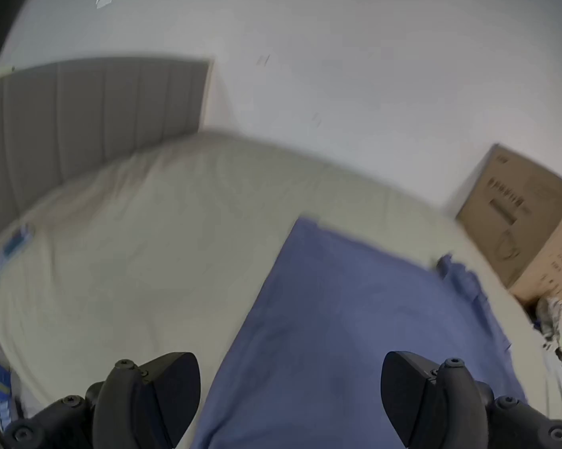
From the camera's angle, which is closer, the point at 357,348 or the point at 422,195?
the point at 357,348

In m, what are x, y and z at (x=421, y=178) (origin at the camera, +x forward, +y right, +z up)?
(1.025, 0.728, 0.261)

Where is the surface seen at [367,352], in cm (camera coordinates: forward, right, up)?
(27.6, 12.5, -18.5)

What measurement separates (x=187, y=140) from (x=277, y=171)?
0.442 m

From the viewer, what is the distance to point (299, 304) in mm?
328

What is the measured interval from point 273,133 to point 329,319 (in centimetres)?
100.6

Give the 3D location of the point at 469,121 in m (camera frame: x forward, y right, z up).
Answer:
(0.801, 0.925, 0.557)

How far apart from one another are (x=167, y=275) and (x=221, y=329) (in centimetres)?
12.2

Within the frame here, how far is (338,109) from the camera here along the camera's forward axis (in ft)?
3.201

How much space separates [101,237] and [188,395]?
1.288 ft

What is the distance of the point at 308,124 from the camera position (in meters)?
1.045

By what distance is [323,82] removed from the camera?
3.039 feet

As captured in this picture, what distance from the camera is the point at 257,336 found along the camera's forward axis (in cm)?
26.7

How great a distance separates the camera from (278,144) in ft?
3.586

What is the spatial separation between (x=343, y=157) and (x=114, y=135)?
991 mm

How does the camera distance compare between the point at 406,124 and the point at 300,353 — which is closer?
the point at 300,353

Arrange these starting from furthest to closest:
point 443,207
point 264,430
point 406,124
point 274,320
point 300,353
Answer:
point 443,207 > point 406,124 > point 274,320 > point 300,353 > point 264,430

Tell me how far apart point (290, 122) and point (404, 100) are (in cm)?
56.5

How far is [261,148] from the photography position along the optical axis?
3.170ft

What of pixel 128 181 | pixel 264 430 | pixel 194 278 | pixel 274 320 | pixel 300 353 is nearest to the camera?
pixel 264 430

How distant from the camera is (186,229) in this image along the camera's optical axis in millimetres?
410

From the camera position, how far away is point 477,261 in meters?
0.647

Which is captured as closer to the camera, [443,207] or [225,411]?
[225,411]
